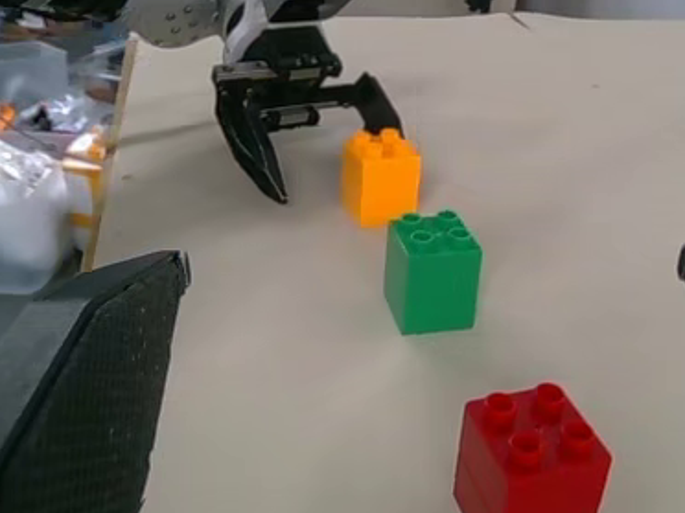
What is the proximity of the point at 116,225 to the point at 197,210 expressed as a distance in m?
0.040

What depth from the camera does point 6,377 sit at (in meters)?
0.069

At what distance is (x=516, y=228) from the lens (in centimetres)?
37.4

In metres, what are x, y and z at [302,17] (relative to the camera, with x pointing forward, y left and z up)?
(0.384, 0.021, 0.128)

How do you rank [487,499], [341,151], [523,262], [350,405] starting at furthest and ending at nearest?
[341,151] > [523,262] > [350,405] > [487,499]

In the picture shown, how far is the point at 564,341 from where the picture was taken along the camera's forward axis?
29.5 cm

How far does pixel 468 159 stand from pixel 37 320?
0.394 metres

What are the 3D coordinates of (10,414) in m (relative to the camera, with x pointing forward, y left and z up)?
(0.064, 0.028, -0.013)

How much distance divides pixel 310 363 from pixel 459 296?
64 mm

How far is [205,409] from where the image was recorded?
0.260 metres

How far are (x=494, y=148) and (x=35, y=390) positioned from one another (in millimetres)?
429

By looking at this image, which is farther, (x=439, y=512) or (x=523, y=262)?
(x=523, y=262)

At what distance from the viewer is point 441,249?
28.5 cm

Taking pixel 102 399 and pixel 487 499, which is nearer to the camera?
pixel 102 399

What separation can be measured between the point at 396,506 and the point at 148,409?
0.152m

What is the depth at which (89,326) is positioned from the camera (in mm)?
76

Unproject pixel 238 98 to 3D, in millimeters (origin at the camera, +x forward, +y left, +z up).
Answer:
(398, 56, 87)

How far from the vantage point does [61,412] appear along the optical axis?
6.9cm

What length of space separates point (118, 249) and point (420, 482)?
190mm

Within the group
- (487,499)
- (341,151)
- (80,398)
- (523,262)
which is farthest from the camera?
(341,151)

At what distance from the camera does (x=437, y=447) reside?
24.6 centimetres

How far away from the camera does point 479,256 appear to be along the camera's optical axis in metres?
0.284
